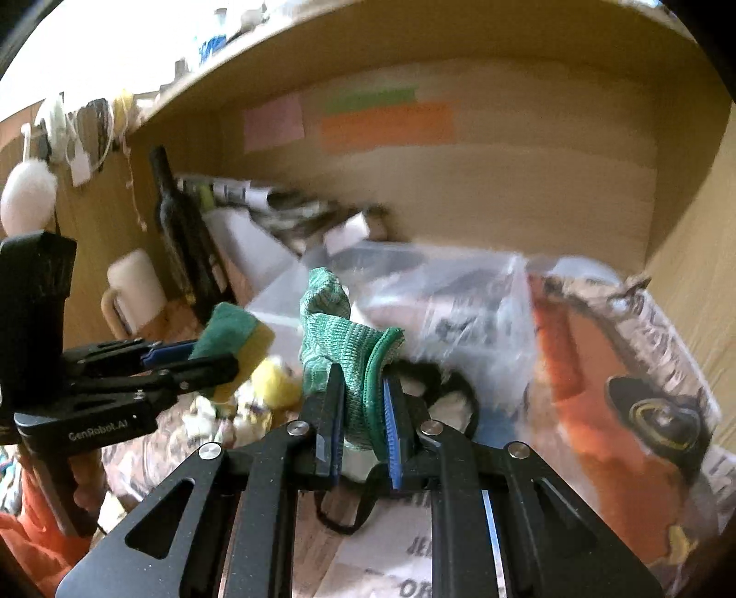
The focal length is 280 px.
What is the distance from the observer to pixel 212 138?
462mm

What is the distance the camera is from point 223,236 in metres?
0.368

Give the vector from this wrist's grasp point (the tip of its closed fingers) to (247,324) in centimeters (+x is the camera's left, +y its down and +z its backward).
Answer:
(7.2, -2.4, -4.0)

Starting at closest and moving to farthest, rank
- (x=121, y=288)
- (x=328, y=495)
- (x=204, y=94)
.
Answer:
(x=328, y=495)
(x=204, y=94)
(x=121, y=288)

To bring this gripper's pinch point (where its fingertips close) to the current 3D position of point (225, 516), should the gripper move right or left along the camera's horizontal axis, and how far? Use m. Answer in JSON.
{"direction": "left", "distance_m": 0.035}

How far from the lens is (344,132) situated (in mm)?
379

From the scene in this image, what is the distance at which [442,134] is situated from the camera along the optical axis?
0.324 metres

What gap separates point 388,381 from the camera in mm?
102

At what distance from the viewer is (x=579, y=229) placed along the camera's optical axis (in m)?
0.299

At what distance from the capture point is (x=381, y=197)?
416mm

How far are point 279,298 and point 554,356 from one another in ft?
0.995

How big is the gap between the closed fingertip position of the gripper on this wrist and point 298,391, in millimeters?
129

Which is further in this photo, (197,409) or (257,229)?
(257,229)

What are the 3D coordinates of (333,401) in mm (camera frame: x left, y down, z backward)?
(9, 32, -90)

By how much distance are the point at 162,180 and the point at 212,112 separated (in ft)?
0.623

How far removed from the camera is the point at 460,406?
0.185 m

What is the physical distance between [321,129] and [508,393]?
43.7 centimetres

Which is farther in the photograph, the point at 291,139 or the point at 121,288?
the point at 291,139

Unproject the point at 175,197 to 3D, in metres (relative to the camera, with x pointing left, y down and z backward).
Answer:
(0.258, -0.149, -0.317)

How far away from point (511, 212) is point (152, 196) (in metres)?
0.575

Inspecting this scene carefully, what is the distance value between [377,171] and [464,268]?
7.95 inches

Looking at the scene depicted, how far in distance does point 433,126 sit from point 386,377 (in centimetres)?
35.8

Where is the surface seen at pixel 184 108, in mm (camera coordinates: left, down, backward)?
(256, -284, -280)

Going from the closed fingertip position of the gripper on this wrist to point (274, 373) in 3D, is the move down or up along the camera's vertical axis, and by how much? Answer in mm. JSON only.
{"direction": "down", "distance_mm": 22}

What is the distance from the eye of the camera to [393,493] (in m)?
0.158

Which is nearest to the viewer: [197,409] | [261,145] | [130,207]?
[197,409]

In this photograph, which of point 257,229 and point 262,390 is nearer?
point 262,390
